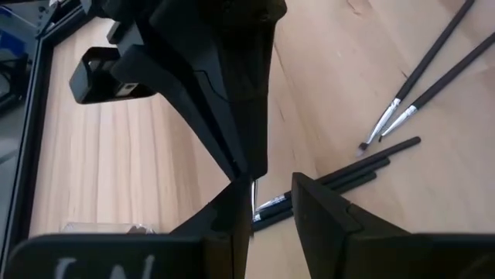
Question: With y growing downward, would a filter keeping objects whose y is smaller than the y of the silver ferrule near (407, 113) keep the long dark handle near (445, 34)?
Answer: yes

Question: Would the long dark handle near (445, 34) be on the right or left hand side of a person looking over the camera's shoulder?
Answer: right

